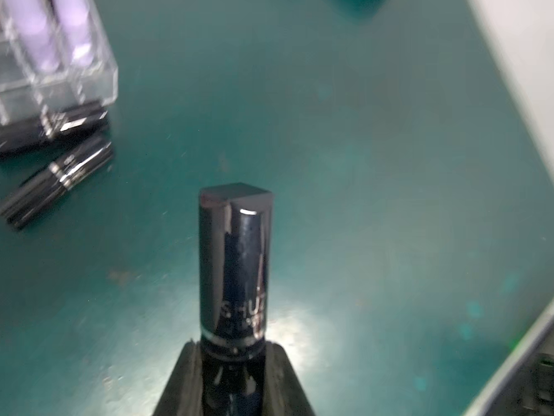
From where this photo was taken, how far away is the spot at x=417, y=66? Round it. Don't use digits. forty centimetres
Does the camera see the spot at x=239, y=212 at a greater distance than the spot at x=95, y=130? no
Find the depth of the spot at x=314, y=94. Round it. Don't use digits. thirty centimetres
